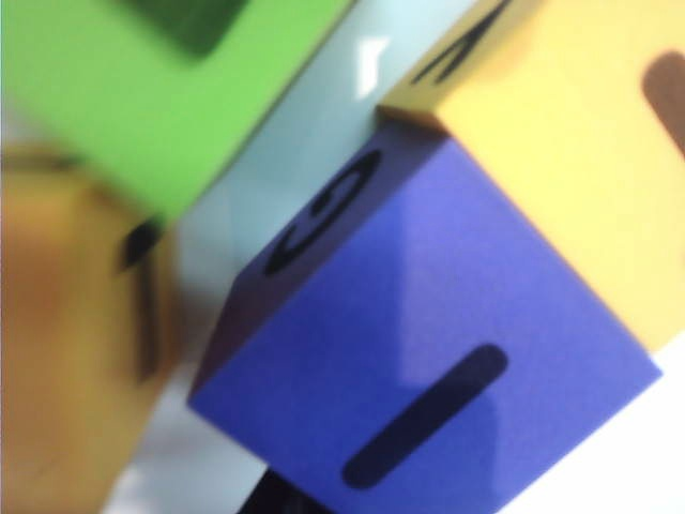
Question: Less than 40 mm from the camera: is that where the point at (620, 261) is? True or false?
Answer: False

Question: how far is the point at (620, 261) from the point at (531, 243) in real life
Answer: Approximately 16 mm

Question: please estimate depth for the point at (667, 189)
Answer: Approximately 66 mm

